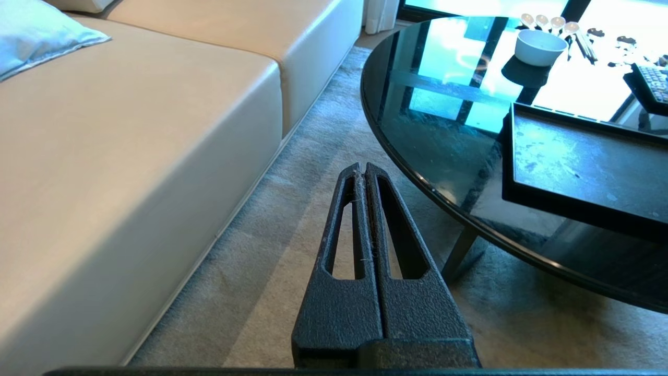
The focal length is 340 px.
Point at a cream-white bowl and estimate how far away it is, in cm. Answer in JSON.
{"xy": [541, 46], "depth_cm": 88.2}
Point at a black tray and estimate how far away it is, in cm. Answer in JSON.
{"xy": [585, 166], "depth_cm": 57.5}
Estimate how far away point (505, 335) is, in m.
0.823
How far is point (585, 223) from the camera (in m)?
0.500
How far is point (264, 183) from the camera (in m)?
1.146
